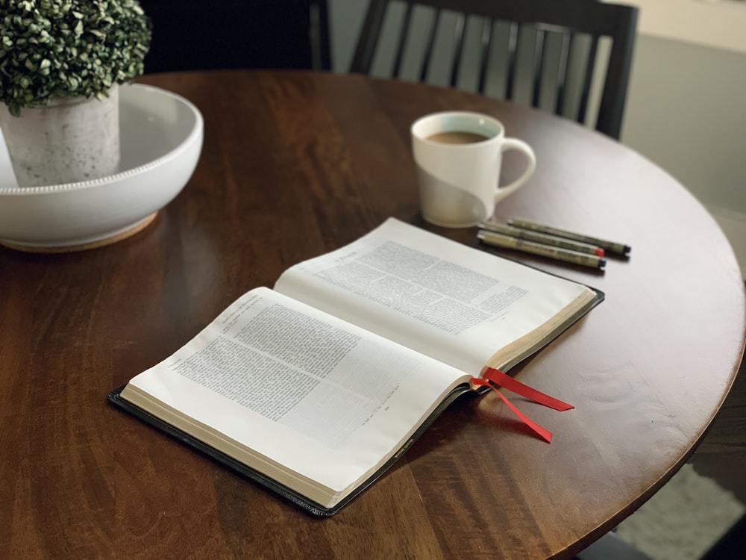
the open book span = 13.6 inches.
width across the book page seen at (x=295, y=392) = 5.3 inches.
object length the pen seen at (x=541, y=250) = 4.7 inches.
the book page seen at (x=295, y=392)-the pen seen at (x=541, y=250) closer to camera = The book page.
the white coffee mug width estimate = 4.2 inches.
